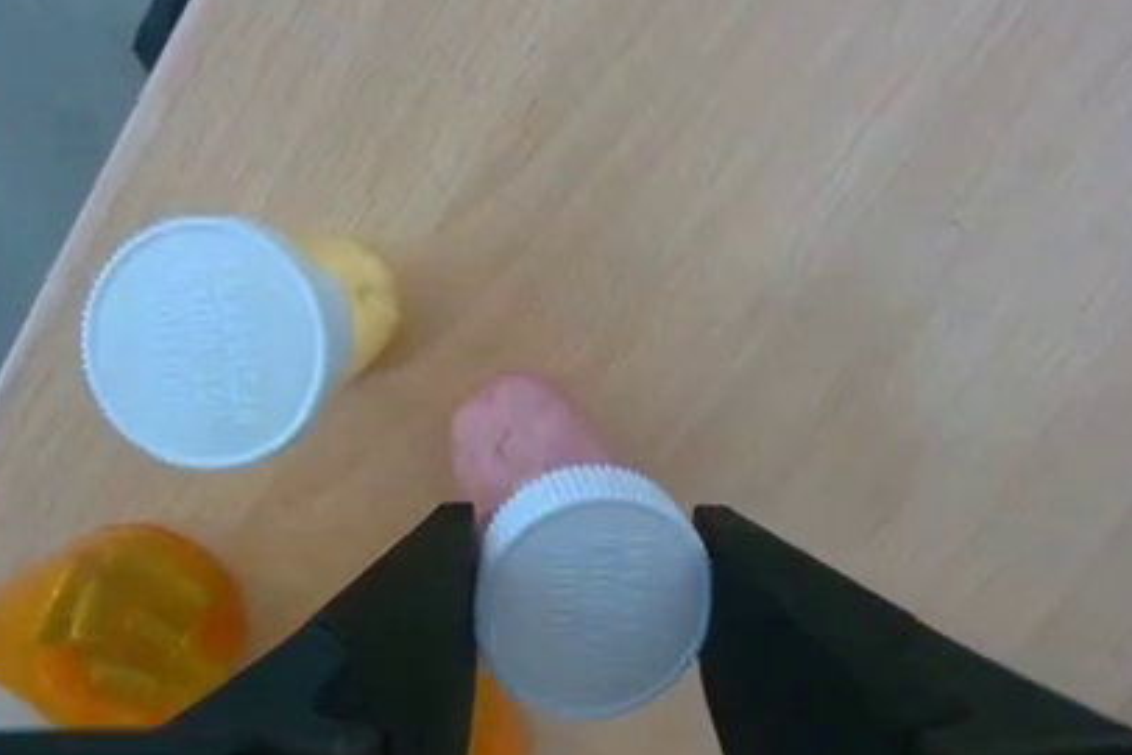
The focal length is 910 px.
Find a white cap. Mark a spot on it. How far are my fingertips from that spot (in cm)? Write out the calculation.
Where the fingertips would meet: pixel (588, 545), depth ~ 11.0 cm
White cap: pixel (592, 575), depth ~ 9.0 cm
Ahead = object depth - fingertip depth = 9.0 - 11.0 = -2.0 cm
Right of the fingertips ~ -0.1 cm
Down from the fingertips ~ 0.0 cm
Total distance = sqrt(ahead**2 + right**2 + down**2) = sqrt((-2.0)**2 + (-0.1)**2 + 0.0**2) = 2.0 cm
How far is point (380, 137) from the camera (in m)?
0.147
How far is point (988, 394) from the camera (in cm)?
15.0
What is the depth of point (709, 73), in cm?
14.3
